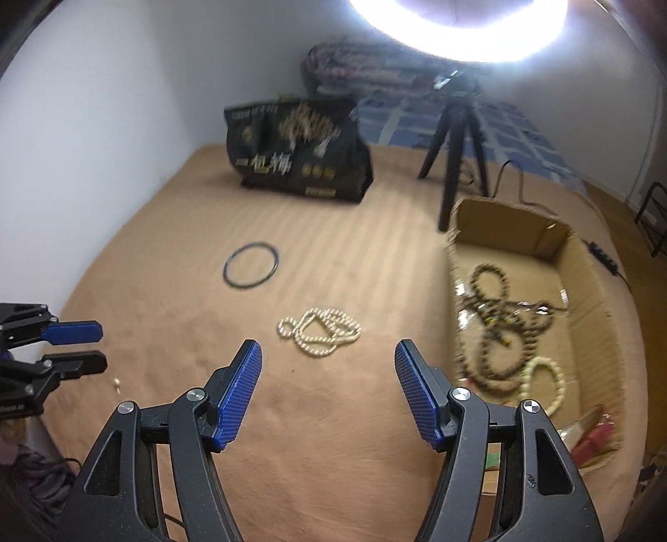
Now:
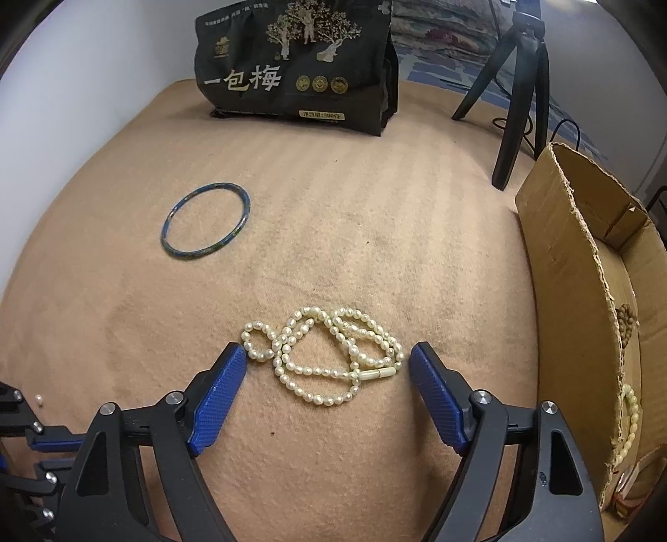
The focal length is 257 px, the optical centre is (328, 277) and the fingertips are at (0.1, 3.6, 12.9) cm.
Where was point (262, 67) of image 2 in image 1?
[278, 154]
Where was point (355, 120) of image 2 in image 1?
[342, 195]
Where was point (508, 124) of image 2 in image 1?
[446, 185]
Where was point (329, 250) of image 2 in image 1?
[323, 282]
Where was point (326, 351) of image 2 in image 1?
[320, 330]
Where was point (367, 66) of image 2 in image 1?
[345, 158]
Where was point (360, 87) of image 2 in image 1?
[342, 174]
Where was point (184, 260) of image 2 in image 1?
[241, 289]
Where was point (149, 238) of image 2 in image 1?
[215, 276]
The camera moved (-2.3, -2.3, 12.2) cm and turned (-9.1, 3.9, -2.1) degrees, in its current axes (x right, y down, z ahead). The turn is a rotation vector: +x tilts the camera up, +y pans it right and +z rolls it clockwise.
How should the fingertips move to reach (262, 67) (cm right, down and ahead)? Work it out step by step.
Match in image 1: (278, 154)
Lens distortion: too large to triangulate
Depth by eye ≈ 19.2 cm
Right of the camera ≈ -6.8 cm
Down from the camera ≈ -21.6 cm
From the fingertips = (right, down, depth) - fingertips = (-6.8, -21.6, 19.2) - (0.1, 3.6, 12.9) = (-6.9, -25.2, 6.3) cm
If I closed now, would that point be between the fingertips? no
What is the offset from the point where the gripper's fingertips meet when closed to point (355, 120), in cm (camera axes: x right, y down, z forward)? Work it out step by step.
Match in image 1: (342, 195)
Lens distortion: too large to triangulate
Depth by eye ≈ 20.5 cm
Right of the camera ≈ 2.5 cm
Down from the camera ≈ -14.5 cm
From the fingertips = (right, down, depth) - fingertips = (2.5, -14.5, 20.5) - (0.1, 3.6, 12.9) = (2.4, -18.1, 7.6) cm
If I closed now, would that point be between the fingertips? no
